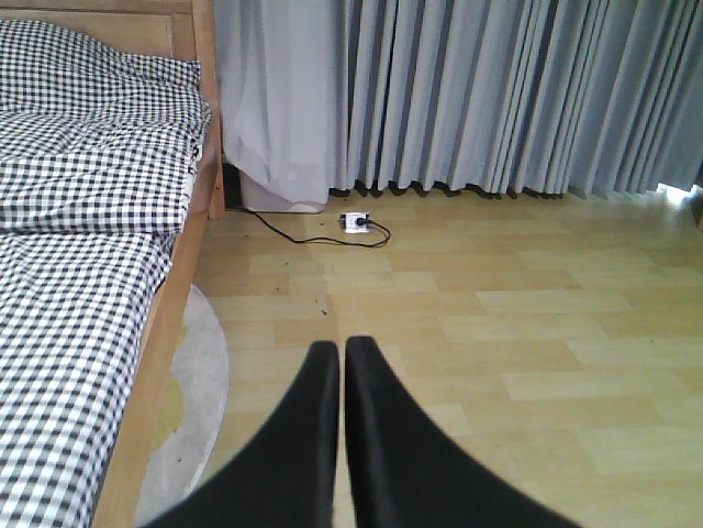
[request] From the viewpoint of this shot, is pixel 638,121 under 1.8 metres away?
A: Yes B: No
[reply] B
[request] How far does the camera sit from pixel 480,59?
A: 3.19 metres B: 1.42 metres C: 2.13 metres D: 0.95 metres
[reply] C
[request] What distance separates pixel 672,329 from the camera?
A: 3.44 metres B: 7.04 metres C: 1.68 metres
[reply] C
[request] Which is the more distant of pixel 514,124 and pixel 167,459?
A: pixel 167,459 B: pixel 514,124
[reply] B
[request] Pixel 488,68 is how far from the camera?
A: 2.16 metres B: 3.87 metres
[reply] A
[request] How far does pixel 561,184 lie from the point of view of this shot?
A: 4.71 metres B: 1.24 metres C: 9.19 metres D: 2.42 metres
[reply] D
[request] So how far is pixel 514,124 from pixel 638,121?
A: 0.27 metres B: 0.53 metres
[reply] B
